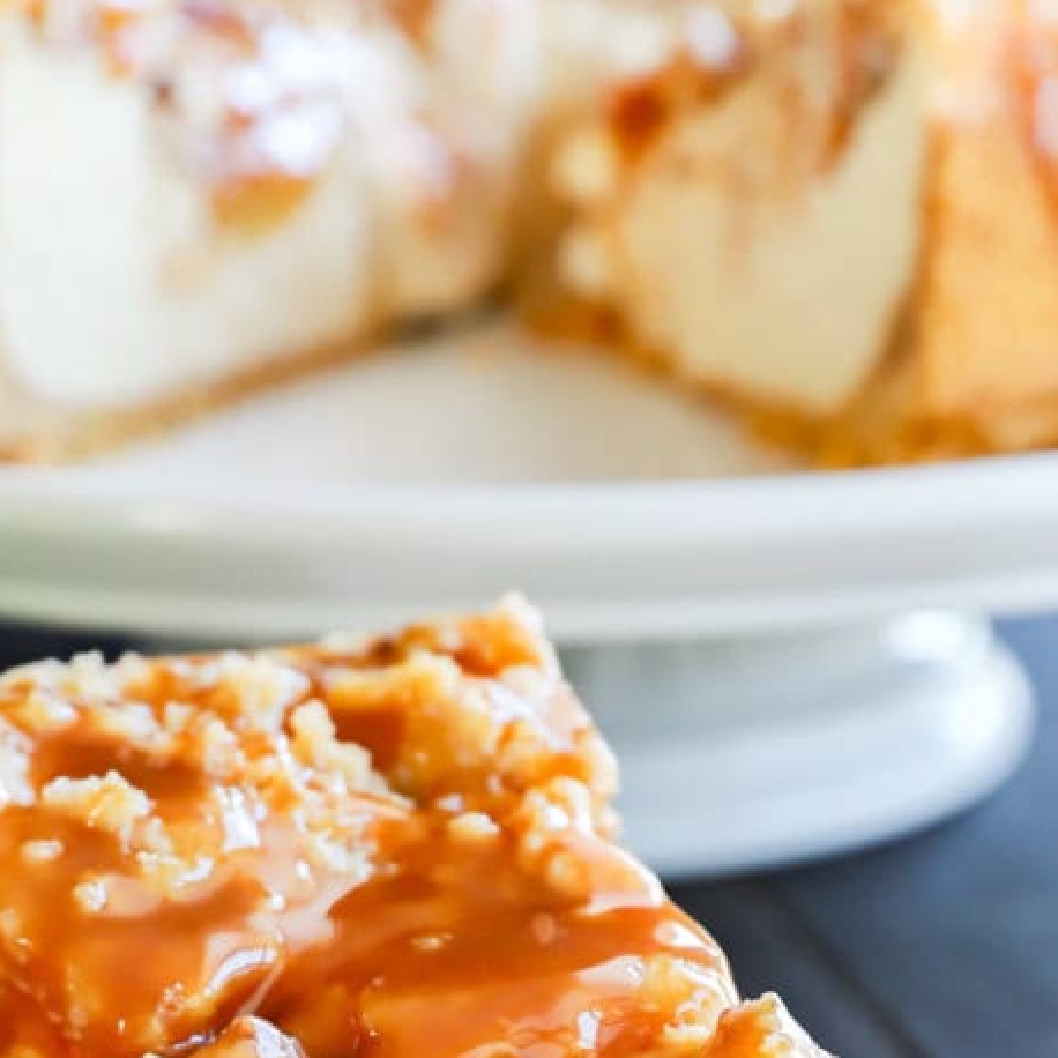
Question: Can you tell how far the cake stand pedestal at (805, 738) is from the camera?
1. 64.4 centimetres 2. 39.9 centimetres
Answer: 1

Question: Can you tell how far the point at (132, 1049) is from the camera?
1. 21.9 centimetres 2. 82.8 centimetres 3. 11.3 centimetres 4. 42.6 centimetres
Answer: 4

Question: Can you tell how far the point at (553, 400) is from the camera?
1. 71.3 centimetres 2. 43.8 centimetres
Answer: 1

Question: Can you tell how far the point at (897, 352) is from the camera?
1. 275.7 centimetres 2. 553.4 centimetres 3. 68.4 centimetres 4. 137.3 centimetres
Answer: 3

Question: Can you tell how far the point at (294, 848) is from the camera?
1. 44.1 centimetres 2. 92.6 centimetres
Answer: 1

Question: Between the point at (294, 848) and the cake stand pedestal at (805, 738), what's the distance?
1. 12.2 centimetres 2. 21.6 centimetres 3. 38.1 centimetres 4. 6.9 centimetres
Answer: 2

